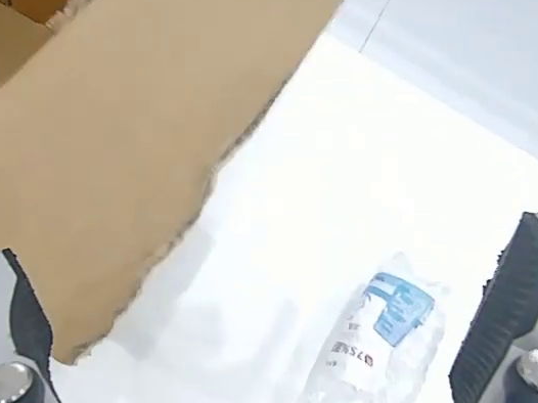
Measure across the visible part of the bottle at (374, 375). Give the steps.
Actual size: about 7.8 cm
Opposite edges: (321, 351), (417, 395)
Size in the image = sqrt((417 - 321)^2 + (395 - 351)^2) = 106 px
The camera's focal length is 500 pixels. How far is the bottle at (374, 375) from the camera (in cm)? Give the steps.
Depth = focal length * actual size / size in the image = 500 * 7.8 / 106 = 36.8 cm
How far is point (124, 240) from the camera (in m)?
0.206
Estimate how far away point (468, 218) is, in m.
0.458
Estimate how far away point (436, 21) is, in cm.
149.5
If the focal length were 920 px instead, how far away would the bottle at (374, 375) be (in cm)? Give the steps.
Depth = focal length * actual size / size in the image = 920 * 7.8 / 106 = 67.7 cm
